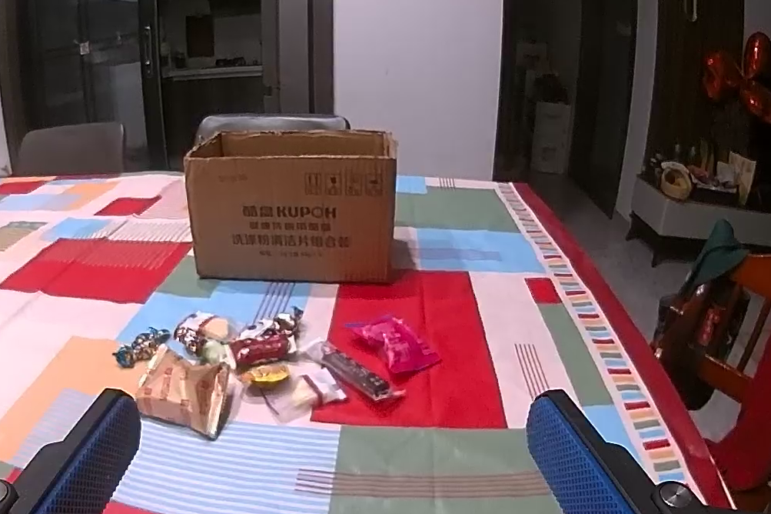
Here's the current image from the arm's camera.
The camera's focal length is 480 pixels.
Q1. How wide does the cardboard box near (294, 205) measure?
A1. About 23.0cm.

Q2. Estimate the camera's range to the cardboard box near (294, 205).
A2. About 51.1cm.

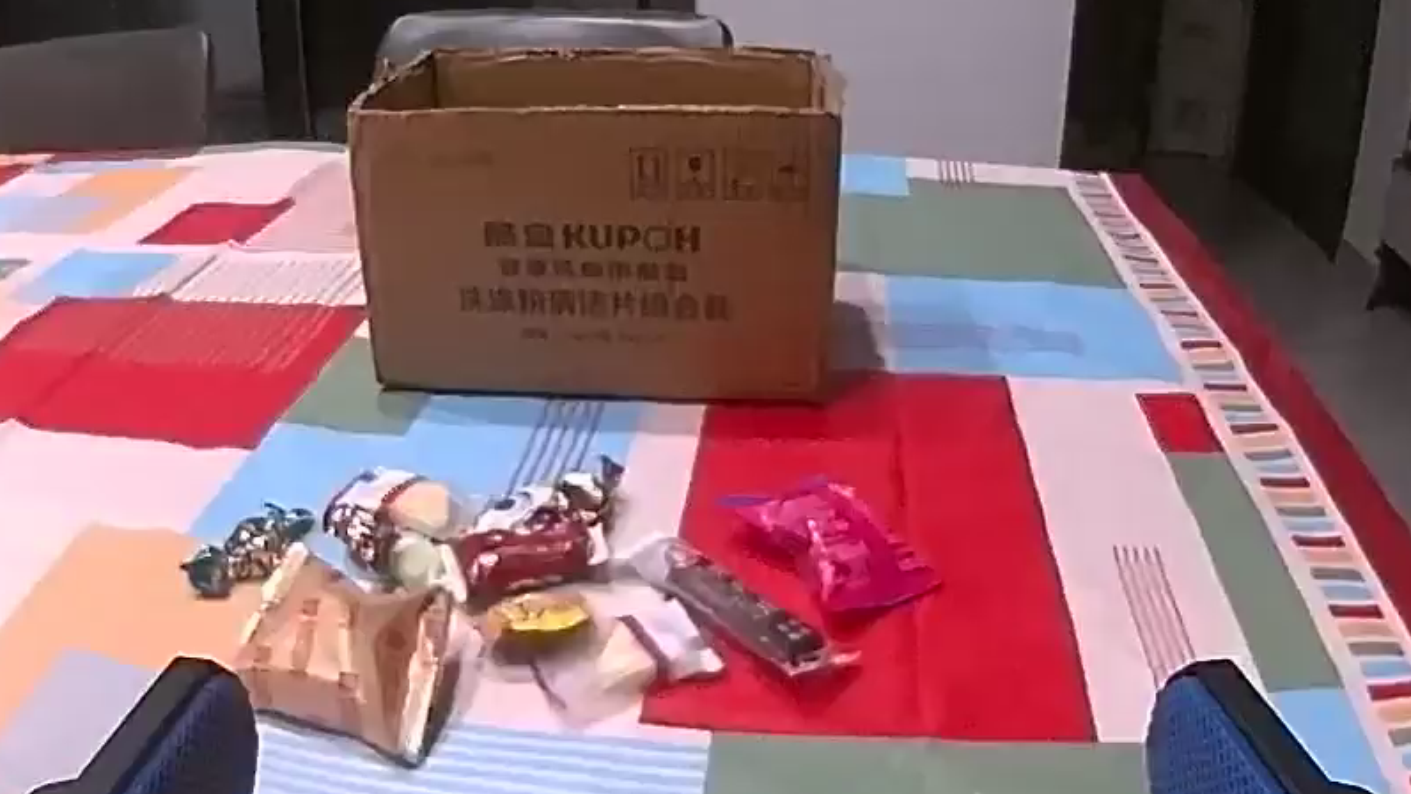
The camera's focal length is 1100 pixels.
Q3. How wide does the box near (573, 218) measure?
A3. About 23.1cm.

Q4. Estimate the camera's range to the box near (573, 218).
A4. About 50.7cm.

